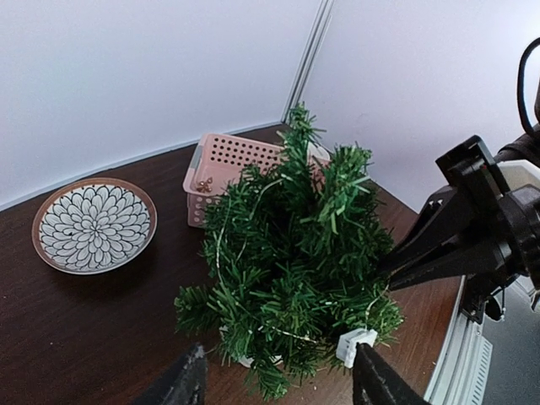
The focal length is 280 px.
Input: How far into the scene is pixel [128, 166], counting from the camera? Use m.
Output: 0.538 m
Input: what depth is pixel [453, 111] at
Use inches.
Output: 24.7 in
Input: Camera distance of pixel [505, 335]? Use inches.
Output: 18.4 in
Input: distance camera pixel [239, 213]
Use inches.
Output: 8.6 in
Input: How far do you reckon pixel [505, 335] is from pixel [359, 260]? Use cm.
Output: 61.9 cm
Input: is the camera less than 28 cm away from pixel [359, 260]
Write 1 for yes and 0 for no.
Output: 1
